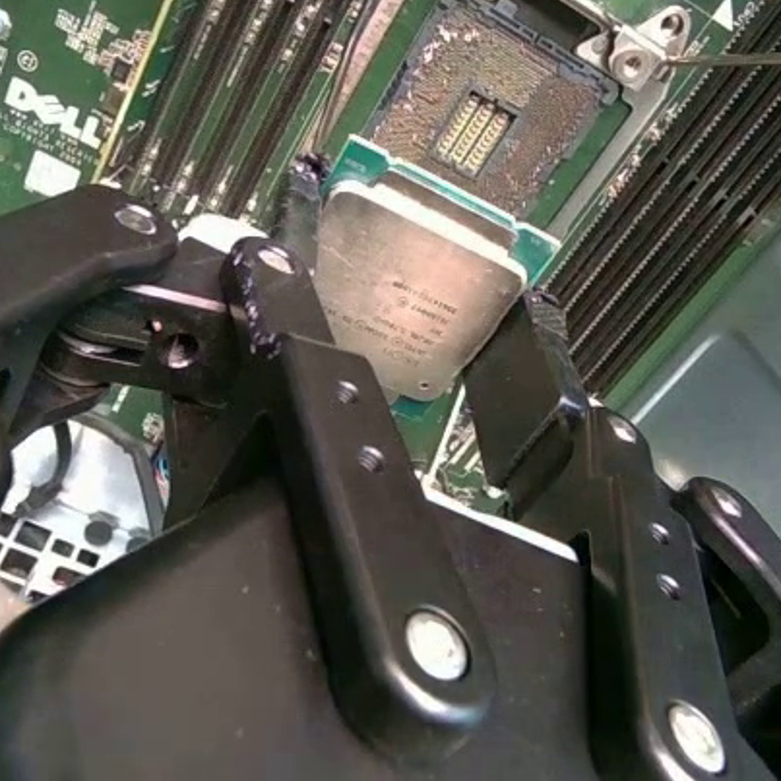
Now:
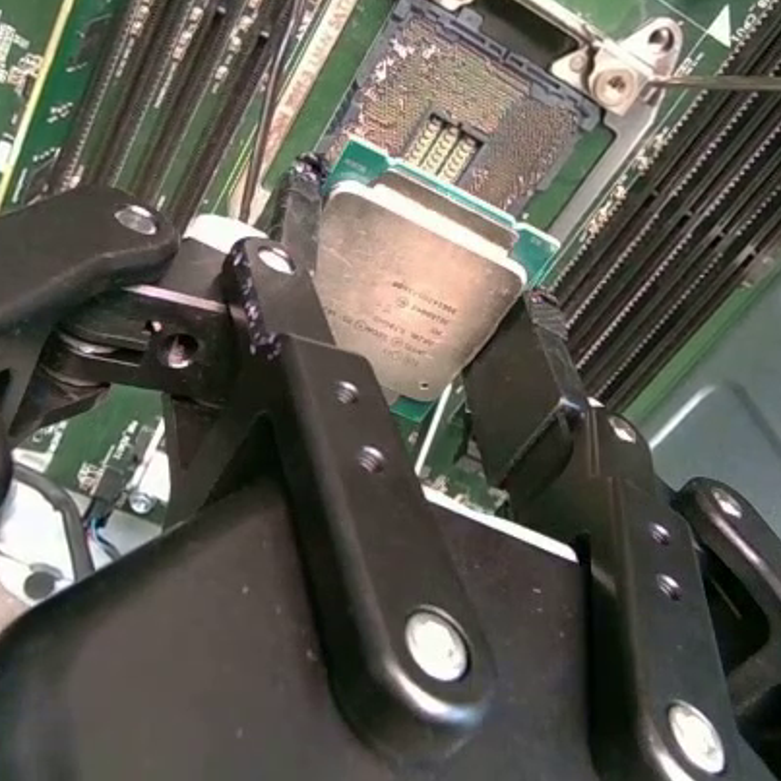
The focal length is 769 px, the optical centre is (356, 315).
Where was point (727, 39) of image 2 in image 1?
[730, 24]
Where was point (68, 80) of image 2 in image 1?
[161, 60]
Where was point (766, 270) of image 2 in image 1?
[765, 230]
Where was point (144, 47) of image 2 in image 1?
[221, 32]
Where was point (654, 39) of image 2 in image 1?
[665, 25]
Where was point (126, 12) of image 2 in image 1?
[206, 2]
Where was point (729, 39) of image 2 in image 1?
[731, 24]
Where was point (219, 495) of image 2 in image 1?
on the gripper
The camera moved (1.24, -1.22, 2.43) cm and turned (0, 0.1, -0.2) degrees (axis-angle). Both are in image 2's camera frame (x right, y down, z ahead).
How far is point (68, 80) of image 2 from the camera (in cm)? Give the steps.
Same point in image 1: (161, 60)
Lens distortion: small
With the camera's turn undone = (161, 60) rotated by (0, -0.1, 0.2) degrees = (160, 59)
Shift in x = 160 - 68 = 92 px
Pixels from centre = 160 - 356 = -196 px
Depth = (focal length · move right - pixels from centre · move ahead) / shift = (769 · 1.24 - (-196) · 2.43) / 92 = (953.56 - (-476.28)) / 92 = 1429.84 / 92 = 15.5 cm
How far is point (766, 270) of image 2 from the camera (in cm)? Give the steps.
Same point in image 1: (765, 230)
Lens distortion: small
With the camera's turn undone = (765, 230) rotated by (0, -0.1, 0.2) degrees = (764, 232)
Shift in y = 232 - 270 = -38 px
Pixels from centre = 232 - 315 = -83 px
Depth = (focal length · move down - pixels from centre · move ahead) / shift = (769 · (-1.22) - (-83) · 2.43) / (-38) = (-938.18 - (-201.69)) / (-38) = -736.49 / (-38) = 19.4 cm
